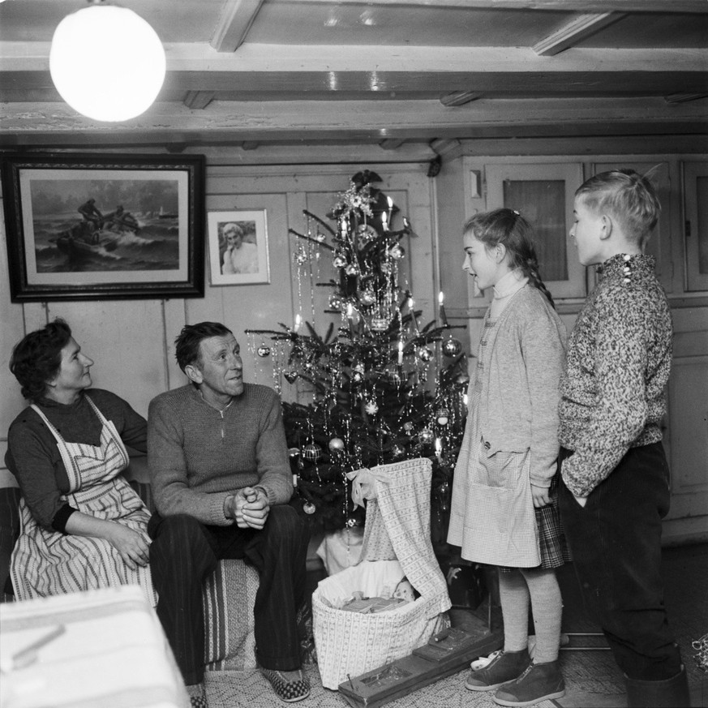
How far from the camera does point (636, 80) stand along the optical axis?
9.21ft

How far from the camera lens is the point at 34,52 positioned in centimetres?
228

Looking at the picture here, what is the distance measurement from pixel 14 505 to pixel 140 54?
194cm

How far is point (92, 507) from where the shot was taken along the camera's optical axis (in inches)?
114

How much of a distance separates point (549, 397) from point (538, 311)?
0.26m

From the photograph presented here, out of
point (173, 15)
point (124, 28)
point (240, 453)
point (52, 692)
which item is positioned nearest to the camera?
point (52, 692)

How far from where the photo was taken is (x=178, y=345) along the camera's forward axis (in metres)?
3.06

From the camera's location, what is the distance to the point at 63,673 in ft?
3.79

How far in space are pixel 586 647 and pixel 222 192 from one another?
8.21 ft

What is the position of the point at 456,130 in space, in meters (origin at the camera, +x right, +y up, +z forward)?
(0.44, 0.95, 3.45)

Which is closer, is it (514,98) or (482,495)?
(482,495)

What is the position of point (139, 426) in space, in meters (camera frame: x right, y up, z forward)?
(-0.86, -0.29, 3.22)

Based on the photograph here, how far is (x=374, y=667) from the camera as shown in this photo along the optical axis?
2.73 metres

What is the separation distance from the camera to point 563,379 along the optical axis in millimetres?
2115

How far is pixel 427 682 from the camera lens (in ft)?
8.75

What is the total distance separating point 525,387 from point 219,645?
1.46 metres

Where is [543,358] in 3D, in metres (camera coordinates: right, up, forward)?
(0.55, -0.01, 2.32)

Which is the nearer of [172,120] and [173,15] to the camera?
[173,15]

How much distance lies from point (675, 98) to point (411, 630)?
235cm

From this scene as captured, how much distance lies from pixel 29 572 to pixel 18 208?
1.54 metres

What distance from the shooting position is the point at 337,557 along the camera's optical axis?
3371 millimetres

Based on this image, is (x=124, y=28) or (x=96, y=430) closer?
(x=124, y=28)

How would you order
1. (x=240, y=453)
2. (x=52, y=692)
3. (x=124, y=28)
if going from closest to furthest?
(x=52, y=692) → (x=124, y=28) → (x=240, y=453)
